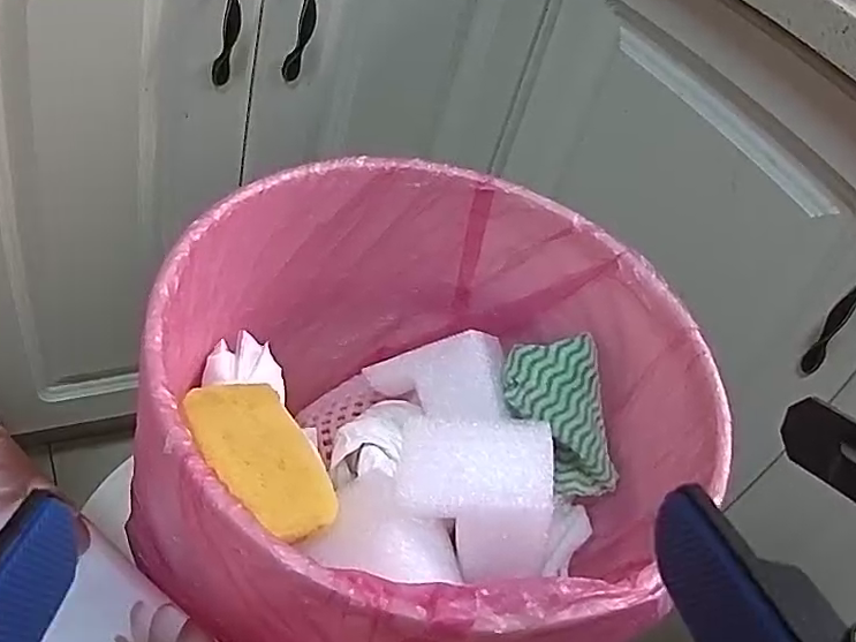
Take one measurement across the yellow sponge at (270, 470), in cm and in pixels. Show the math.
True size ≈ 6.9 cm
Opposite edges: (213, 386), (313, 533)
Size in pixels = √((313 - 213)² + (533 - 386)²) = 178 px
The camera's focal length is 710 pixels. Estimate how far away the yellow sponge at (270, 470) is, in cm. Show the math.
Depth = focal length × true size / size in pixels = 710 × 6.9 / 178 = 27.5 cm
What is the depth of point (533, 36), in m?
0.682
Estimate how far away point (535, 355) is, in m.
0.342
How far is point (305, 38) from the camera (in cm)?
58.1
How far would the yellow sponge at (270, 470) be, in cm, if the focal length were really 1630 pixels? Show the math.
Depth = focal length × true size / size in pixels = 1630 × 6.9 / 178 = 63.2 cm
